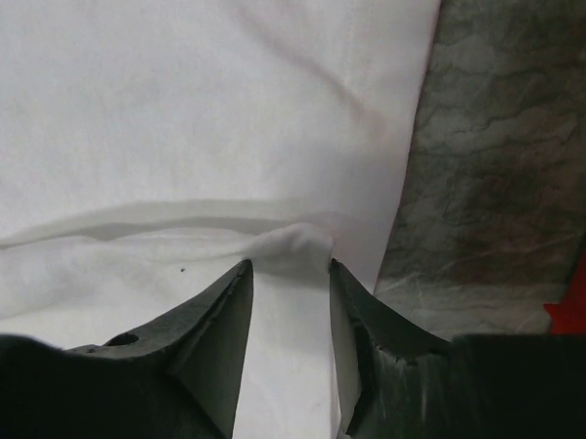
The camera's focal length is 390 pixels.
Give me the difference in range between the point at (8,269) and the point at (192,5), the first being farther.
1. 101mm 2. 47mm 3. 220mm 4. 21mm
2
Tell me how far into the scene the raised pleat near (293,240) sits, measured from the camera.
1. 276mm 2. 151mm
2
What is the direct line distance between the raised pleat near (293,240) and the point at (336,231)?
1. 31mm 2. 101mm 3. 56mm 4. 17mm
4
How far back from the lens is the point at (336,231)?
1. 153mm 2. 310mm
1
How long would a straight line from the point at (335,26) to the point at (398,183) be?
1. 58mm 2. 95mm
1
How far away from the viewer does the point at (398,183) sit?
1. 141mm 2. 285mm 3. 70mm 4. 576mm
1
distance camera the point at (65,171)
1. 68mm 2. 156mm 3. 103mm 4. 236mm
2
